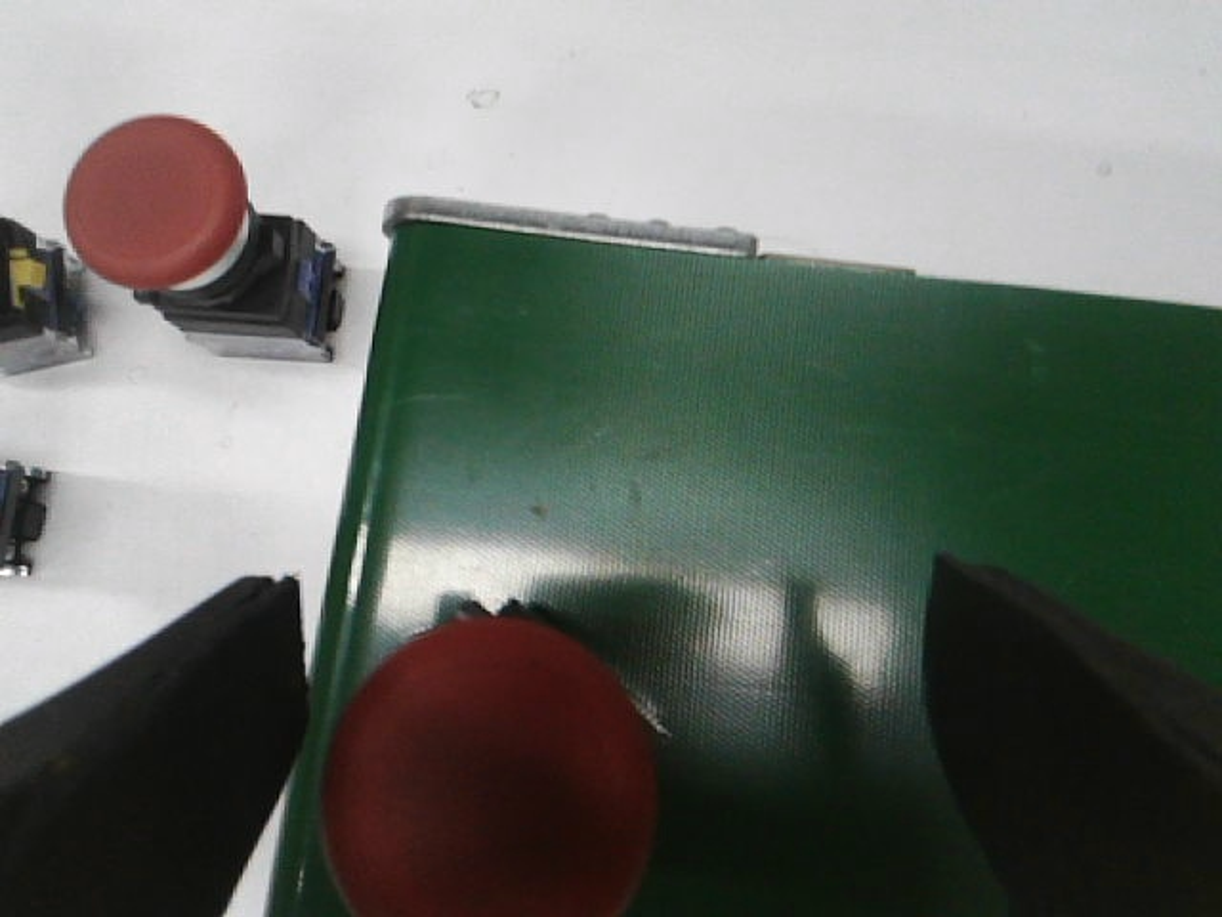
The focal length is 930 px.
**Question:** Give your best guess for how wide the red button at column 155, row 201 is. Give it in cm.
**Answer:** I'd estimate 3.7 centimetres.

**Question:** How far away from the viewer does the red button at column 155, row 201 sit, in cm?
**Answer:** 19.5 centimetres or so.

